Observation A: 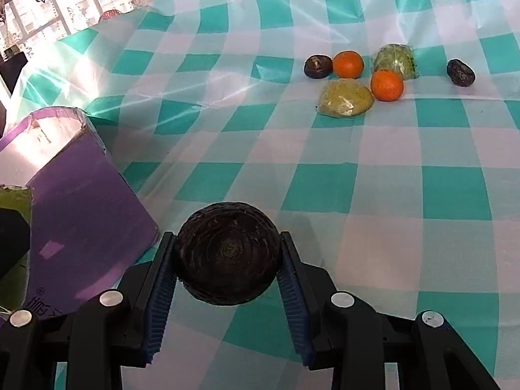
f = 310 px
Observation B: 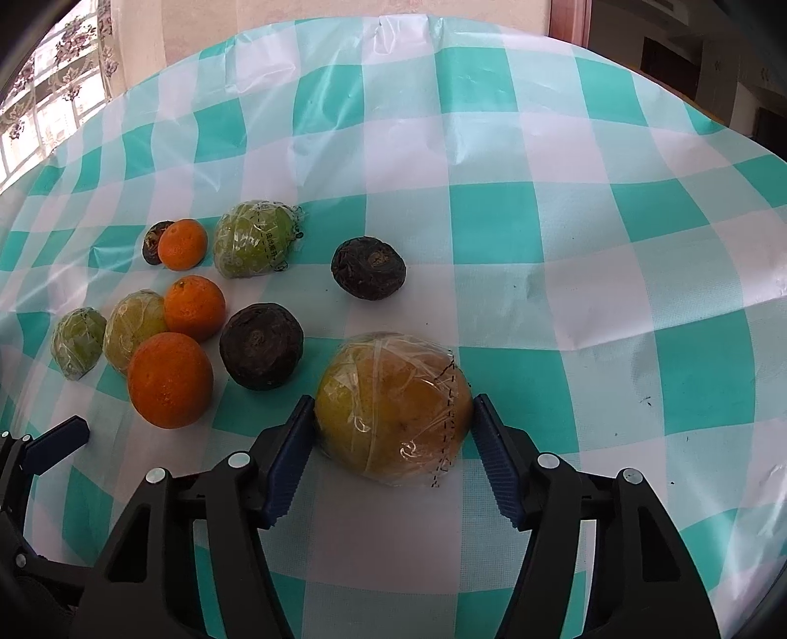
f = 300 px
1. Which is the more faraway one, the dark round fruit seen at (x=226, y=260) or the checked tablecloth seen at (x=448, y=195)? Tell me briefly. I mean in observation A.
The checked tablecloth is farther.
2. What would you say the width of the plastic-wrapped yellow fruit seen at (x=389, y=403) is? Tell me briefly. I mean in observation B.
Around 0.057 metres across.
